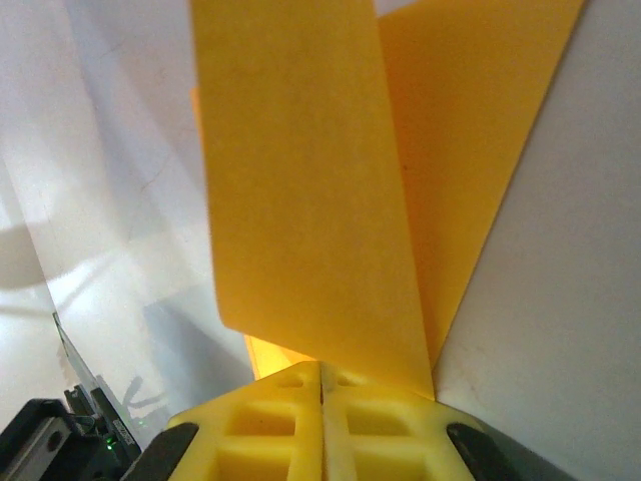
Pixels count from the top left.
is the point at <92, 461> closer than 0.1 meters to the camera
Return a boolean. False
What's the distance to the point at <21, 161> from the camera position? About 37.3 centimeters from the camera.
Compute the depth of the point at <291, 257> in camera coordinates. Maybe 8.0 centimeters.
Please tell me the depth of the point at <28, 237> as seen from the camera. That's 54.5 centimeters.
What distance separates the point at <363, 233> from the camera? It's about 6.9 centimeters away.
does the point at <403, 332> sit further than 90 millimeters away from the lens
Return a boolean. False
